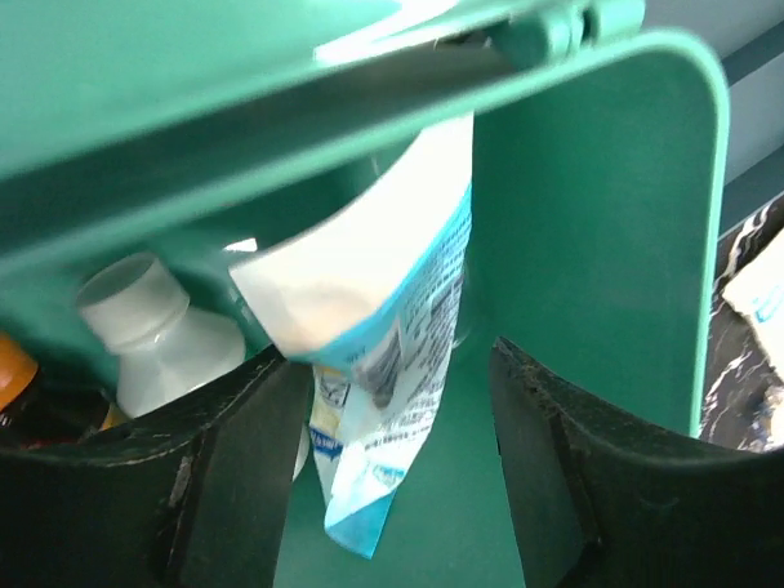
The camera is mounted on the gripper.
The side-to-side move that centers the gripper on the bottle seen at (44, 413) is 0.11 meters left.
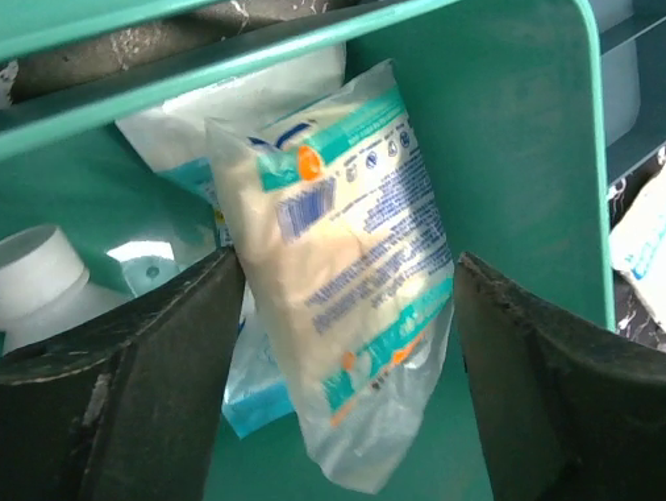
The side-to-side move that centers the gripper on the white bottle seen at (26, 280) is 0.09 meters left.
